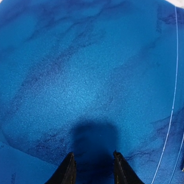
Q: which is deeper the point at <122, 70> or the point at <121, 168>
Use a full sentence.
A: Ranking the point at <122, 70> and the point at <121, 168> by depth, the farther comes out as the point at <122, 70>.
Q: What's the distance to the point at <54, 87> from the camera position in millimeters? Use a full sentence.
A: The depth of the point at <54, 87> is 109 mm.
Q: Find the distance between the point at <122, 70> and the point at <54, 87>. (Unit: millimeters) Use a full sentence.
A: Going straight from the point at <122, 70> to the point at <54, 87> covers 60 mm.
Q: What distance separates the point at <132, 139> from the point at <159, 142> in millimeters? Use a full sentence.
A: The vector from the point at <132, 139> to the point at <159, 142> has a length of 26 mm.
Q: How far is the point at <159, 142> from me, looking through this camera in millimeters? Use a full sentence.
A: In camera coordinates, the point at <159, 142> has a depth of 101 mm.
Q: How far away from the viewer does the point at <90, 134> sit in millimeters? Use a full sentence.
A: The point at <90, 134> lies at roughly 102 mm from the camera.
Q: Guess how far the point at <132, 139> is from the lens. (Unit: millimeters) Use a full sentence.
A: Looking through the camera, the point at <132, 139> is about 101 mm away.
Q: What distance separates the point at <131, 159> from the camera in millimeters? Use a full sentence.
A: The z-distance from the camera to the point at <131, 159> is 98 mm.
